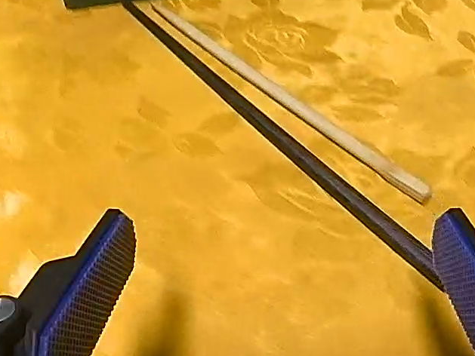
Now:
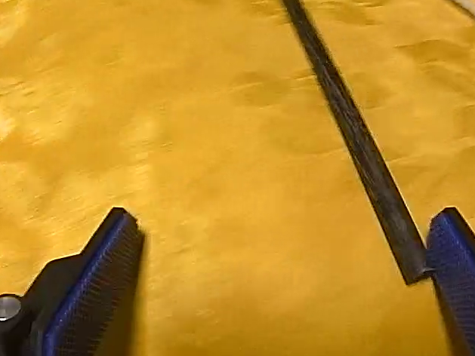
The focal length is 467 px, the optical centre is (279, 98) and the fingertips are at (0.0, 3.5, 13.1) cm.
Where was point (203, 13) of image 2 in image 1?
[69, 162]
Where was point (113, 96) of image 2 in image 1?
[2, 247]
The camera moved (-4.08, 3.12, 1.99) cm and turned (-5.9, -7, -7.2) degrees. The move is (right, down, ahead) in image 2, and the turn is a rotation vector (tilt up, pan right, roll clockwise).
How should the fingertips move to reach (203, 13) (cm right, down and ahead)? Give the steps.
Match in image 1: (69, 162)
Lens distortion: large, but it mostly cancels out here
With the camera's turn undone = (69, 162) rotated by (5.9, 7, 7.2) degrees = (132, 90)
Shift in y = 90 - 13 = 77 px
Pixels from centre = 90 - 98 = -8 px
Depth = (focal length × move down - pixels from centre × move ahead) / shift = (467 × 3.12 - (-8) × 1.99) / 77 = (1457.04 - (-15.92)) / 77 = 1472.96 / 77 = 19.1 cm
Right of the camera = (x - centre x) × depth / focal length = (203 - 279) × 19.1 / 467 = -3.1 cm
Down from the camera = (y - centre y) × depth / focal length = (13 - 98) × 19.1 / 467 = -3.5 cm
Offset = (right, down, depth) - fingertips = (-3.1, -3.5, 19.1) - (0.0, 3.5, 13.1) = (-3.1, -7.0, 6.0) cm
Between the fingers? no
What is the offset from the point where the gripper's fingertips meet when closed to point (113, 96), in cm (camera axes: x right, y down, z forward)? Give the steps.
Match in image 1: (2, 247)
Lens distortion: too large to triangulate
Estimated depth ≈ 15.7 cm
Right of the camera ≈ -5.8 cm
Down from the camera ≈ -0.1 cm
Offset = (right, down, depth) - fingertips = (-5.8, -0.1, 15.7) - (0.0, 3.5, 13.1) = (-5.8, -3.6, 2.6) cm
Between the fingers? no
